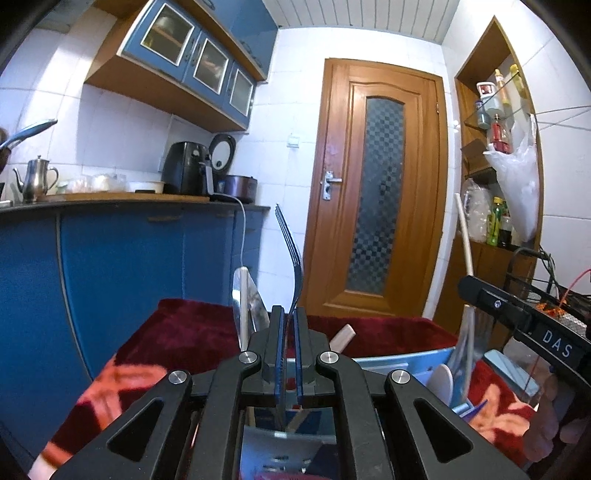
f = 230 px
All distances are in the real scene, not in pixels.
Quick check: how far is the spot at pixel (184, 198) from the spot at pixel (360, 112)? approx. 117.2 centimeters
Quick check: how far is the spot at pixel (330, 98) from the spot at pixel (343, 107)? approx. 10.9 centimeters
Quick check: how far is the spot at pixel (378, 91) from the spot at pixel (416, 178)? approx. 63.4 centimeters
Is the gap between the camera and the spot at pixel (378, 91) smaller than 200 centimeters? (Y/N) Y
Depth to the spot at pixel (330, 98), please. approx. 122.0 centimeters
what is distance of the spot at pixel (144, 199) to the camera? approx. 51.9 centimeters
